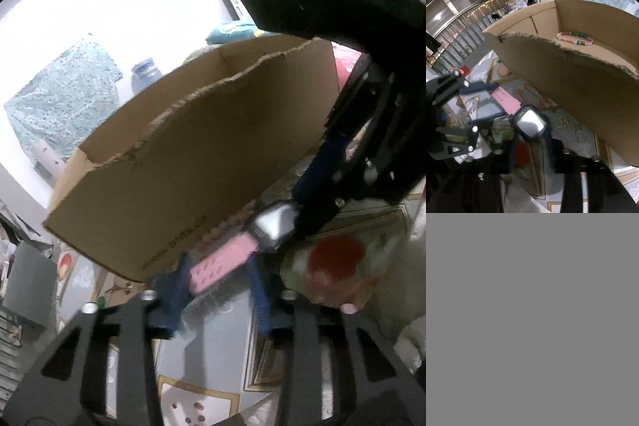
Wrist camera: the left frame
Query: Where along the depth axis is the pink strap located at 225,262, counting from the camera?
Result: Depth: 5.2 in.
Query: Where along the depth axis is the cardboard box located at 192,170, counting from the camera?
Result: Depth: 5.4 in.
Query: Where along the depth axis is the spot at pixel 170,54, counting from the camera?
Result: Depth: 69.6 in.
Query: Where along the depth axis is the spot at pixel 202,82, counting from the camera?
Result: Depth: 12.6 in.
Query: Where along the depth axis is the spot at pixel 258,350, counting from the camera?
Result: Depth: 4.3 in.
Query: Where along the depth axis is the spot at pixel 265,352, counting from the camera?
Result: Depth: 4.2 in.
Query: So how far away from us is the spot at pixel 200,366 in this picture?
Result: About 4.6 in.
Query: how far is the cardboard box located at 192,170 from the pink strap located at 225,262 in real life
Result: roughly 2.6 in
